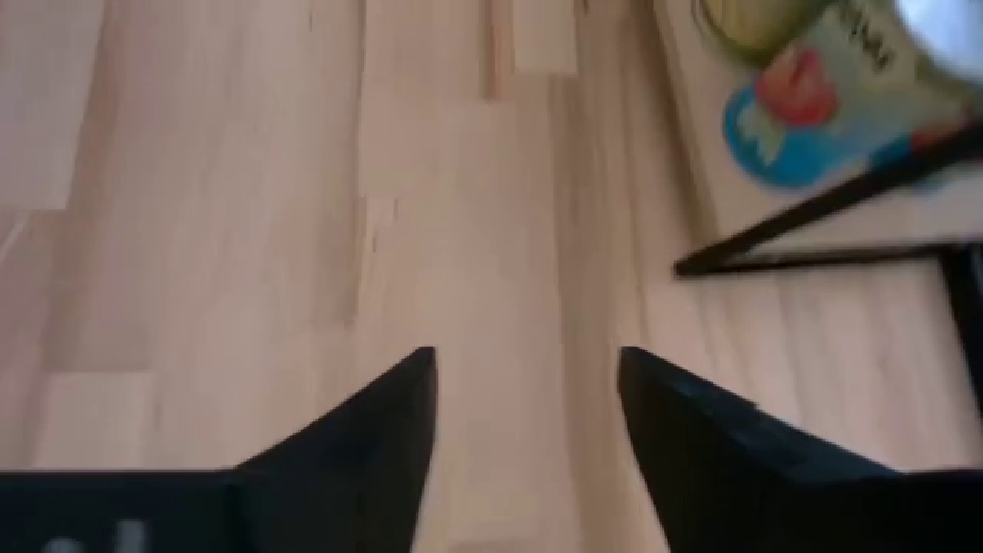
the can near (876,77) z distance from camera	194 mm
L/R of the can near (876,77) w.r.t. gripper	right
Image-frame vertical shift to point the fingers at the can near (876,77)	up
